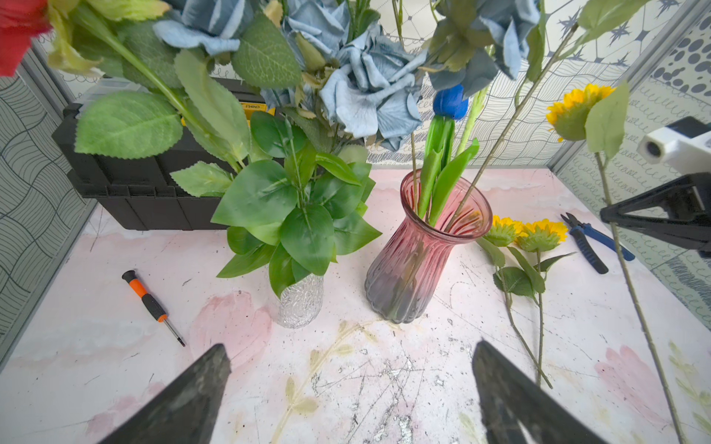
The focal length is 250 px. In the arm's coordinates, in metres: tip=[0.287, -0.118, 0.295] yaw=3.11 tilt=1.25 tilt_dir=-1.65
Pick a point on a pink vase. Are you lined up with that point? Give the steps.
Pink vase: at (406, 269)
Going straight down, the gripper lands at: (317, 440)
Error right in the image ≈ 0.090 m
Error up in the image ≈ 0.143 m
Image right, in the arm's axes = (cos(yaw), sin(yaw)) = (cos(3.11), sin(3.11)) = (-1.000, 0.032)
Image up, in the arm's axes = (-sin(yaw), cos(yaw)) = (-0.032, -1.000)
Move = error right * image right + error up * image up = 0.090 * (-1.000, 0.032) + 0.143 * (-0.032, -1.000) = (-0.095, -0.140) m
Target = tip + move = (0.287, -0.118) + (-0.095, -0.140) = (0.192, -0.258) m
Length of the move = sqrt((-0.095)^2 + (-0.140)^2) = 0.169 m
Lined up (within 0.02 m)? 0.169 >= 0.02, so no
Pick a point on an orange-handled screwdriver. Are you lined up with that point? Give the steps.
Orange-handled screwdriver: at (152, 304)
Going straight down, the gripper lands at: (317, 440)
Error right in the image ≈ -0.244 m
Error up in the image ≈ 0.132 m
Image right, in the arm's axes = (cos(yaw), sin(yaw)) = (cos(3.11), sin(3.11)) = (-1.000, 0.032)
Image up, in the arm's axes = (-sin(yaw), cos(yaw)) = (-0.032, -1.000)
Move = error right * image right + error up * image up = -0.244 * (-1.000, 0.032) + 0.132 * (-0.032, -1.000) = (0.240, -0.140) m
Target = tip + move = (0.287, -0.118) + (0.240, -0.140) = (0.527, -0.258) m
Length of the move = sqrt(0.240^2 + (-0.140)^2) = 0.278 m
Lined up (within 0.02 m)? 0.278 >= 0.02, so no
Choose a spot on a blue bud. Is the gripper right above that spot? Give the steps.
Blue bud: at (450, 105)
Going straight down, the gripper lands at: (317, 440)
Error right in the image ≈ 0.092 m
Error up in the image ≈ 0.204 m
Image right, in the arm's axes = (cos(yaw), sin(yaw)) = (cos(3.11), sin(3.11)) = (-1.000, 0.032)
Image up, in the arm's axes = (-sin(yaw), cos(yaw)) = (-0.032, -1.000)
Move = error right * image right + error up * image up = 0.092 * (-1.000, 0.032) + 0.204 * (-0.032, -1.000) = (-0.099, -0.201) m
Target = tip + move = (0.287, -0.118) + (-0.099, -0.201) = (0.188, -0.319) m
Length of the move = sqrt((-0.099)^2 + (-0.201)^2) = 0.224 m
Lined up (within 0.02 m)? 0.224 >= 0.02, so no
